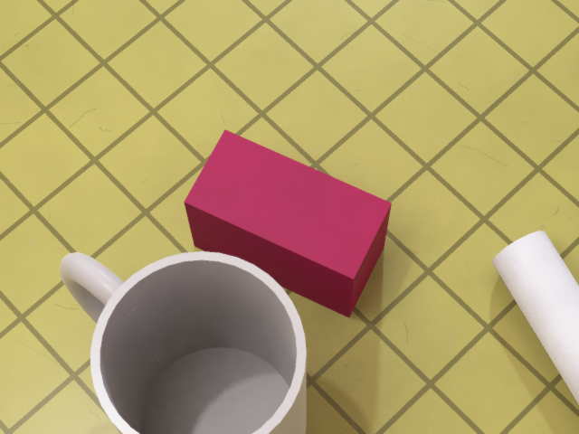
What's the depth to the block at <288, 221>?
A) 954mm
B) 1935mm
C) 470mm
C)
Judge whether the mug at <193, 345> lies more than 1000mm away from the camera.
A) No
B) Yes
A)
Estimate the camera's range to pixel <217, 220>.
A) 1801mm
B) 474mm
C) 924mm
B)
how far is the block at <288, 221> from the mug at <193, 345> in real life
A) 65mm
B) 143mm
A)
Tell me the distance between the camera and pixel <158, 111>.
A) 1383mm
B) 340mm
C) 867mm
D) 543mm
D)
